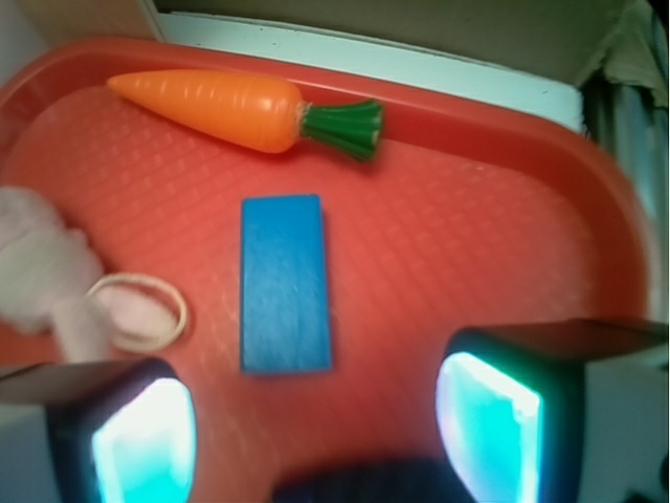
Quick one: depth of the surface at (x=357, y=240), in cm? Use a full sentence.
Looking through the camera, the surface at (x=357, y=240) is about 13.7 cm away.
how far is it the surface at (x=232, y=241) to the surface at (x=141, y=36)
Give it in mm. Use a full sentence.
The surface at (x=232, y=241) and the surface at (x=141, y=36) sit about 117 mm from each other.
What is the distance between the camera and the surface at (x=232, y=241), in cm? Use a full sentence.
The surface at (x=232, y=241) appears at a camera distance of 13.9 cm.
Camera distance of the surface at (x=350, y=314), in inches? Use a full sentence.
The surface at (x=350, y=314) is at a depth of 5.1 in.
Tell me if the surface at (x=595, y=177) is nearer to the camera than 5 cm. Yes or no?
No.
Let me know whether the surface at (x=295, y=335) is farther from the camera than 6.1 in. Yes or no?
No.
